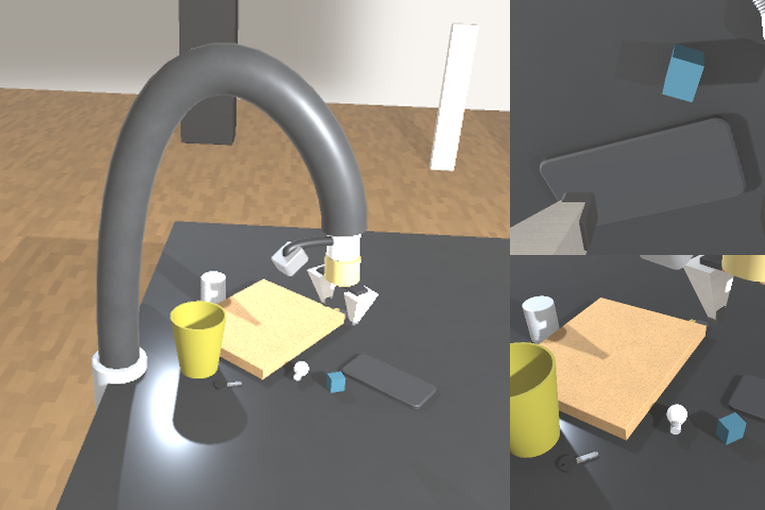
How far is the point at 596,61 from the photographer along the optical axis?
0.263 metres

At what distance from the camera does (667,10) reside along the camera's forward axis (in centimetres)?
24.0

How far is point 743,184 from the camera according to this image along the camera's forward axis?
0.933 ft

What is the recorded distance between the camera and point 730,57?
0.248 metres

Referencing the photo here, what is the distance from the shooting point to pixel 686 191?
295 mm
